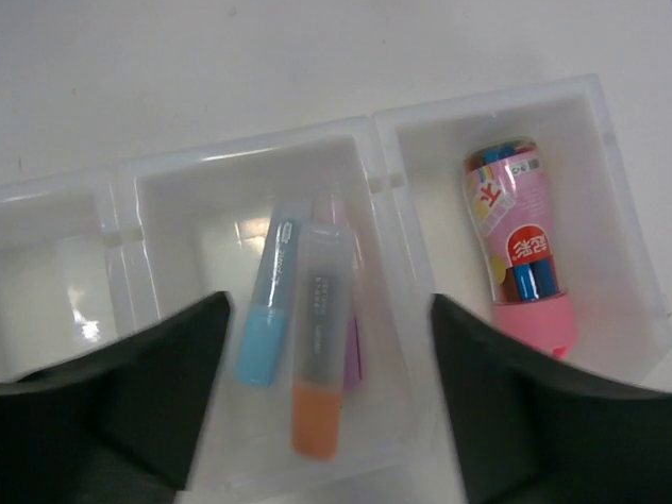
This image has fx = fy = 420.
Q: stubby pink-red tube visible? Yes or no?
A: yes
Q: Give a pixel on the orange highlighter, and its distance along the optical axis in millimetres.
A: (315, 352), 229 millimeters
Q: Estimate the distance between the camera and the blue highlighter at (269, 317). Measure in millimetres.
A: 240
